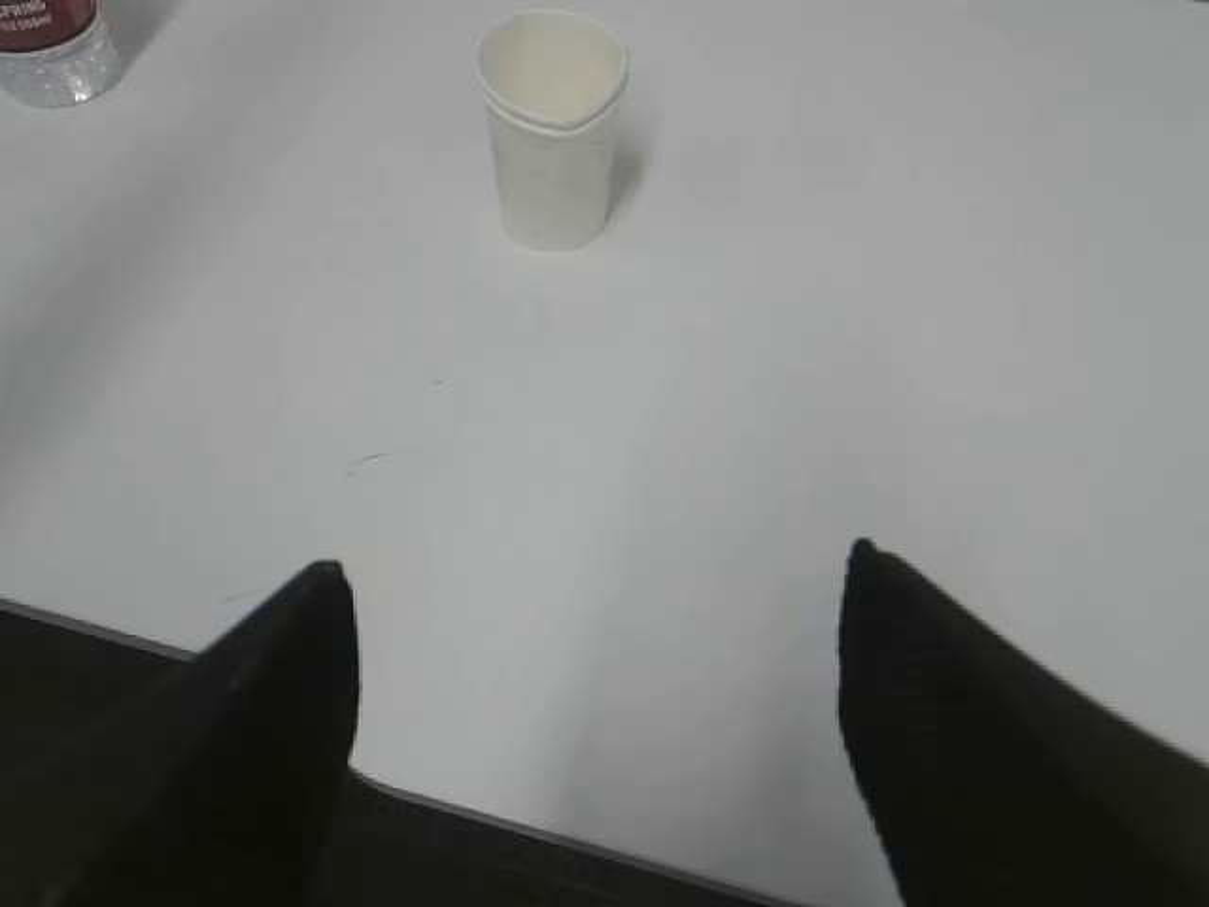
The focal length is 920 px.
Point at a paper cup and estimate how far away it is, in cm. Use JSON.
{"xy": [552, 67], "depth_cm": 44.5}
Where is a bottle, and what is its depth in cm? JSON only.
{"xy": [61, 61], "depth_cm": 49.7}
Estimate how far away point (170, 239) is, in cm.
45.5
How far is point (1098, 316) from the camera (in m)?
0.45
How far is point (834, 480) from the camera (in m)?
0.39
